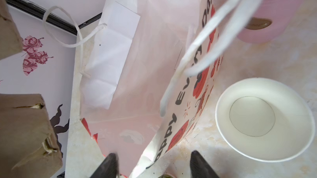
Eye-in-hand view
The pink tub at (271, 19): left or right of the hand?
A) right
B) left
A)
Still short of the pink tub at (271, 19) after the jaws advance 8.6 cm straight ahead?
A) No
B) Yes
B)
